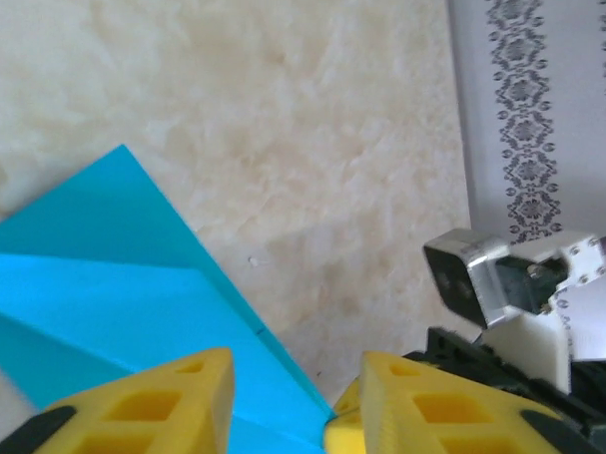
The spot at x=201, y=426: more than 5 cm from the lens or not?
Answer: Yes
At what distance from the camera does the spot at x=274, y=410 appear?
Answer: 17.9 cm
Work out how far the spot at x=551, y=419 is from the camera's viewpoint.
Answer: 6.3 cm
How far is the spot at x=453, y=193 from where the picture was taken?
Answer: 55.6 cm
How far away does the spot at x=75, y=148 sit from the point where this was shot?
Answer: 18.3 cm
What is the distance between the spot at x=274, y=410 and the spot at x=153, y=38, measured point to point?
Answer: 20.6 cm
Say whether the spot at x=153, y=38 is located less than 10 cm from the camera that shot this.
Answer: No
